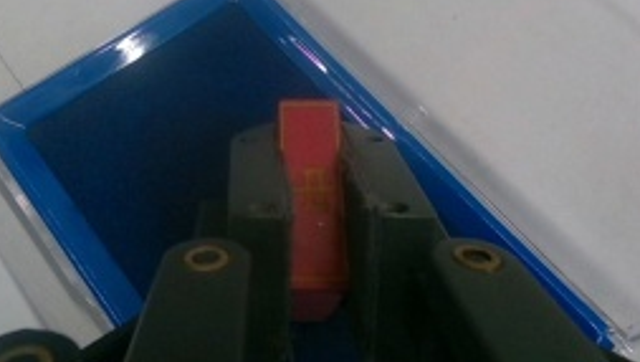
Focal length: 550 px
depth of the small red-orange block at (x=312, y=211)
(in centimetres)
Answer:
9.4 centimetres, roughly.
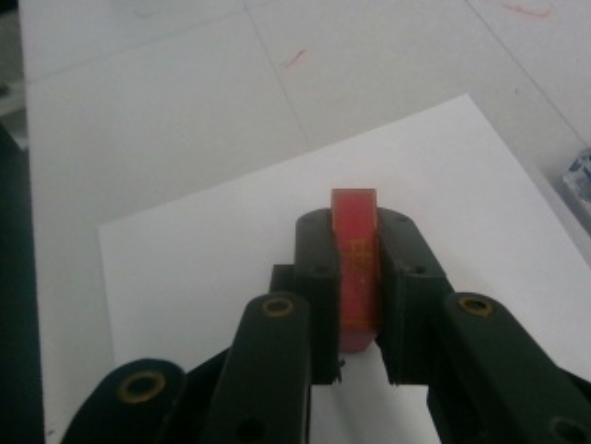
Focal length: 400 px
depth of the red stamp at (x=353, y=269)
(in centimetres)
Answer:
9.2 centimetres, roughly.
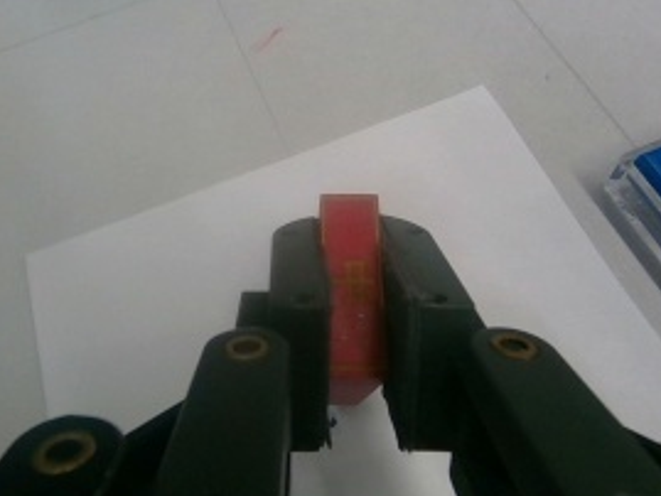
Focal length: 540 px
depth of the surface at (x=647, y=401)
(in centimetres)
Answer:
12.8 centimetres, roughly.
